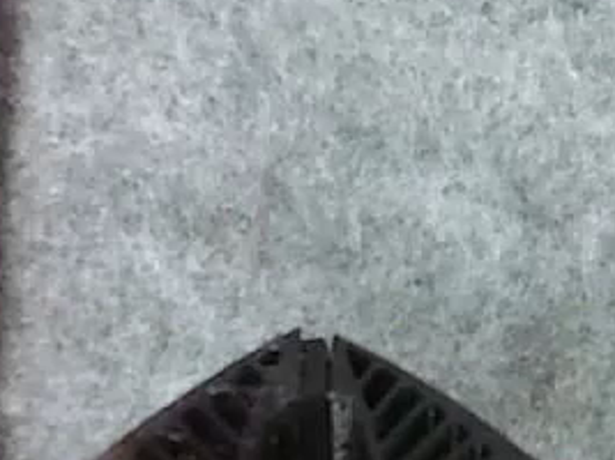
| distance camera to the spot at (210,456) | 10.3 centimetres. |
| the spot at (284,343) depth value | 12.6 centimetres. |
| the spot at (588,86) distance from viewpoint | 13.8 centimetres. |
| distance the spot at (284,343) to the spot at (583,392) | 4.2 centimetres. |
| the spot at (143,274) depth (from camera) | 13.6 centimetres. |
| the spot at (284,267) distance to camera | 13.6 centimetres. |
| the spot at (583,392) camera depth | 13.7 centimetres. |
